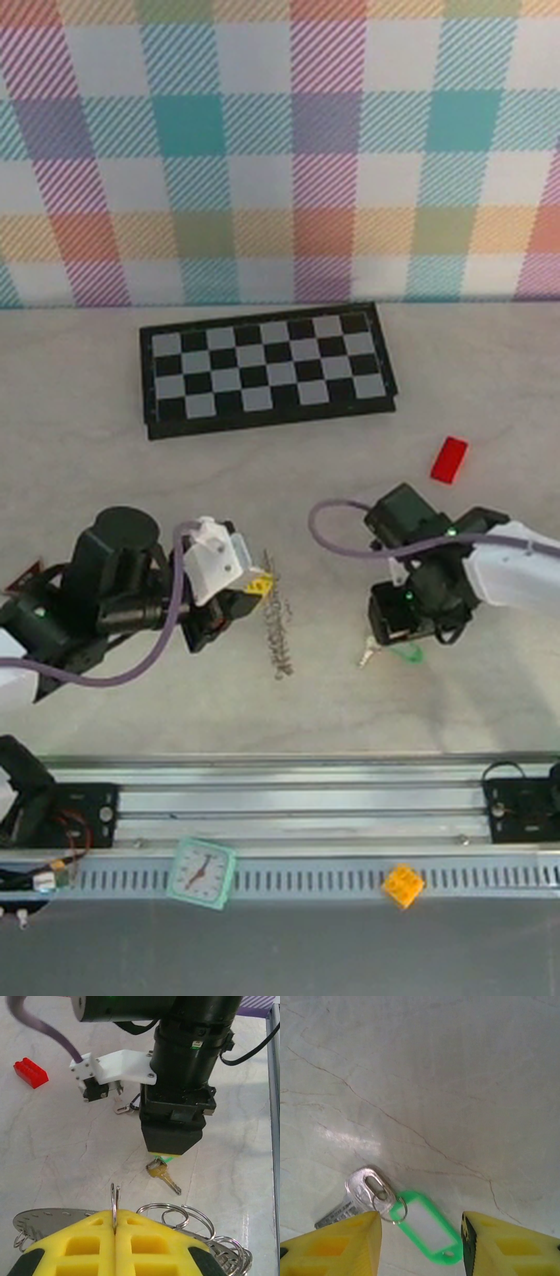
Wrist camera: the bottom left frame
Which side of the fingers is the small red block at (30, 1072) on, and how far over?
6 inches left.
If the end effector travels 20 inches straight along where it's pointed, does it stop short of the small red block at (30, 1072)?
No.
